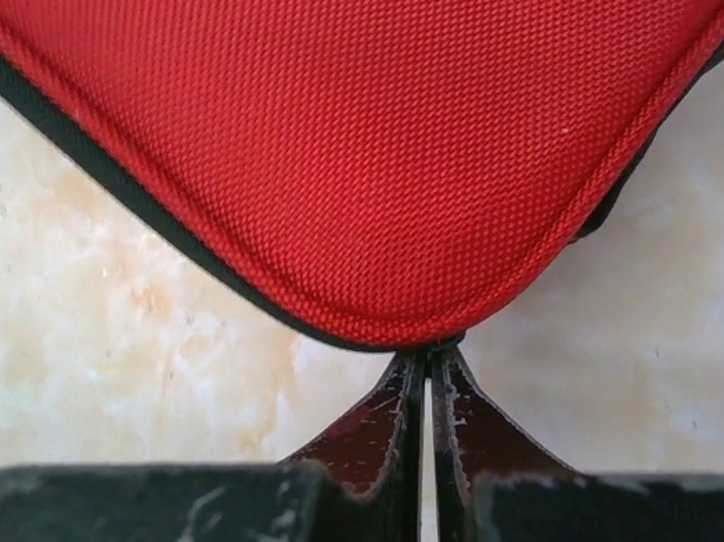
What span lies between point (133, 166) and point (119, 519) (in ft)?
0.34

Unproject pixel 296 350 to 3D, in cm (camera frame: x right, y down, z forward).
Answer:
(-2.2, 2.9, 22.0)

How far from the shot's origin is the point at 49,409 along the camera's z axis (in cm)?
22.6

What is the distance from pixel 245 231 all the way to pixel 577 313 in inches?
5.41

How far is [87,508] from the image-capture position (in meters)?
0.04

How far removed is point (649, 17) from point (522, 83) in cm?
3.1

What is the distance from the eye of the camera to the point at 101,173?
0.427ft

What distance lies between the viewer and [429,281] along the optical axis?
119 millimetres

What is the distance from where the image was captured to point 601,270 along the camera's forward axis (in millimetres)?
213

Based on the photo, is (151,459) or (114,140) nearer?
(114,140)

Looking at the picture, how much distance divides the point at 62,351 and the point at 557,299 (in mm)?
178

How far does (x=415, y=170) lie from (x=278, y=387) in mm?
124

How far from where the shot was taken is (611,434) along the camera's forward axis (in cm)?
20.7

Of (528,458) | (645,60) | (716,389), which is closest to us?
(528,458)

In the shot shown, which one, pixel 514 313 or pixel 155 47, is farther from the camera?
pixel 514 313

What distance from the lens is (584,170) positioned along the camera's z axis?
118 mm

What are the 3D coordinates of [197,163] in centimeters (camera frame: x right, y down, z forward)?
(-3.2, -2.1, 12.5)

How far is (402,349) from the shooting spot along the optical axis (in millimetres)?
123

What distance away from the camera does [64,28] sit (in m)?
0.13

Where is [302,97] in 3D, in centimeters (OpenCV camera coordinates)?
(-1.1, -3.5, 12.3)

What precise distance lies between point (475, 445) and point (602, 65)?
83 millimetres

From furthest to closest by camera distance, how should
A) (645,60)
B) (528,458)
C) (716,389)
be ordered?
(716,389) > (645,60) > (528,458)

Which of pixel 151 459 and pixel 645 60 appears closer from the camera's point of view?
pixel 645 60
